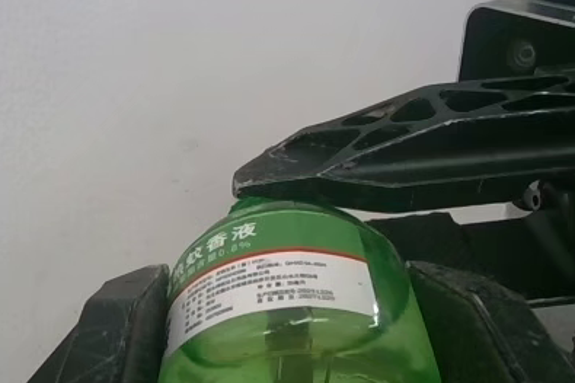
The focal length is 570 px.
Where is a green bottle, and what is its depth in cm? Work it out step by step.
Pixel: (302, 374)
Edge pixels: (168, 329), (434, 361)
Apparent size = sqrt((434 - 168)^2 + (361 - 329)^2) = 268 px
Real size ≈ 3.7 cm
Depth = focal length * real size / apparent size = 570 * 3.7 / 268 = 7.9 cm
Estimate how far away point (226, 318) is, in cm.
7.4
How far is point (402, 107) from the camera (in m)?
0.105
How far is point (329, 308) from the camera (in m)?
0.073
